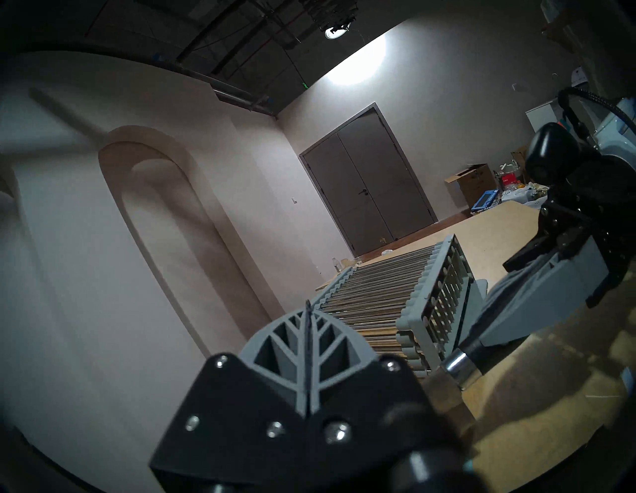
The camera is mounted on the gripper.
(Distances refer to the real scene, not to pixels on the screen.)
pixel (346, 192) to pixel (399, 11) dist: 3.1 meters.
depth at pixel (517, 60): 2.6 meters.
pixel (177, 320) depth estimate: 1.3 meters.
depth at pixel (399, 11): 3.1 meters.
camera range to pixel (298, 295): 2.3 meters.
